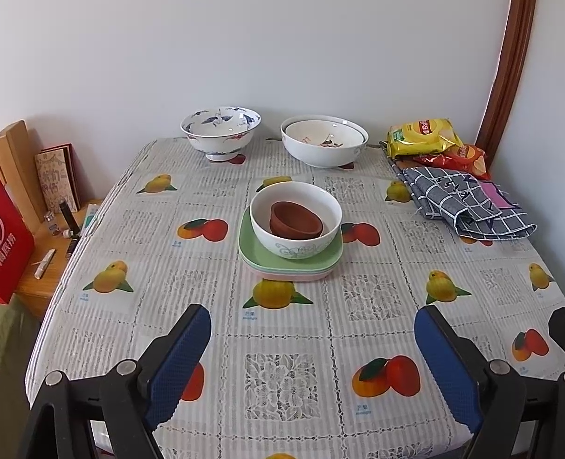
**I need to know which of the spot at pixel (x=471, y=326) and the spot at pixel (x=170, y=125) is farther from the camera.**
spot at pixel (x=170, y=125)

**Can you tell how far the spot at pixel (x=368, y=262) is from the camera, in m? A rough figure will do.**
0.41

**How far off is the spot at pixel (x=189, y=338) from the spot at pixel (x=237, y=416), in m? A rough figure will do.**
0.21

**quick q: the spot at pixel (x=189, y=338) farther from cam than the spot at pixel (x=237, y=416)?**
No.

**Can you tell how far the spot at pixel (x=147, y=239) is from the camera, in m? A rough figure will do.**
0.43

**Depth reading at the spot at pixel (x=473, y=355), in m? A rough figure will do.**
0.07

